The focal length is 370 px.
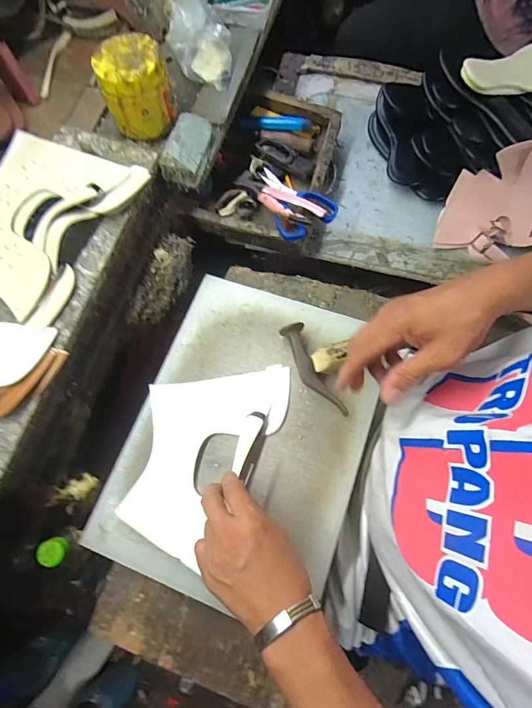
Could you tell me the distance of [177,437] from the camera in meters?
0.46

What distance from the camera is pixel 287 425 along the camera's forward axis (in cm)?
46.4

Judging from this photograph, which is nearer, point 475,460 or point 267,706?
point 475,460

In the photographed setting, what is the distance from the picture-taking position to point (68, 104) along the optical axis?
578 millimetres

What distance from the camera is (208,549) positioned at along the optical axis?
35.4 centimetres

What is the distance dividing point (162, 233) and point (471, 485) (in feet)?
1.70

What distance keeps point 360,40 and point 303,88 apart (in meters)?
0.21

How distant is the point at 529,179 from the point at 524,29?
0.46 meters

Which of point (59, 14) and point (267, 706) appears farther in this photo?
point (59, 14)

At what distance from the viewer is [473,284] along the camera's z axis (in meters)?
0.34

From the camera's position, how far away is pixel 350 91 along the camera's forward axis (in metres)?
0.80

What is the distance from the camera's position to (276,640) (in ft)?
1.03

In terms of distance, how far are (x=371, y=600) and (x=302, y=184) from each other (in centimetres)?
65.6

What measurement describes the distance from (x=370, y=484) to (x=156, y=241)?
0.45m

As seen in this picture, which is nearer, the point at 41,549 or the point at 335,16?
the point at 41,549

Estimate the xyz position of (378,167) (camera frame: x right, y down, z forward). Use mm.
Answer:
(218, -361, 723)

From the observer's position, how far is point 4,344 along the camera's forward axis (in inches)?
16.96

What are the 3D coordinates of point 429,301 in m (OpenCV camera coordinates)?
(0.151, -0.049, 0.345)

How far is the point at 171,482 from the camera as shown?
0.44 m

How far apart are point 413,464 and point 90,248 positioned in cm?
45.0

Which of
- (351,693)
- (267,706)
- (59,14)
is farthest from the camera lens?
(59,14)

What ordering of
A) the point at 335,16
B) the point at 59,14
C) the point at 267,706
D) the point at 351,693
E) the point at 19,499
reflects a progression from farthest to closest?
the point at 335,16, the point at 59,14, the point at 19,499, the point at 267,706, the point at 351,693

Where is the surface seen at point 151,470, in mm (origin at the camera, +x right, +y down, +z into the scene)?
(-137, 138, 443)
